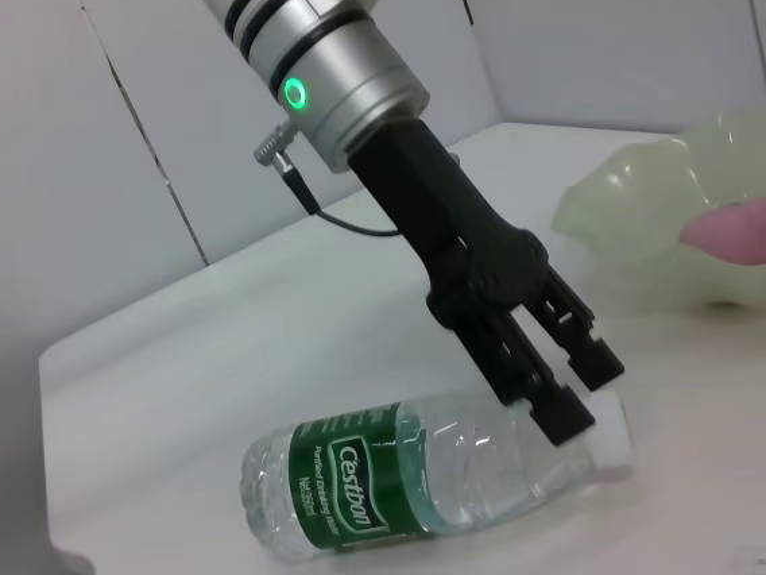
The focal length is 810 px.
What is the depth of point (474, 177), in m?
0.859
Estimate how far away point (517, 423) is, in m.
0.368
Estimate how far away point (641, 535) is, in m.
0.339
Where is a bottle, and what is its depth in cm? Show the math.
Location: (440, 463)
Edges: (243, 499), (629, 433)
Size in the image = √((629 - 243)² + (499 - 433)²) = 392 px
True size ≈ 18.5 cm
Depth = focal length × true size / size in the image = 810 × 18.5 / 392 = 38.2 cm
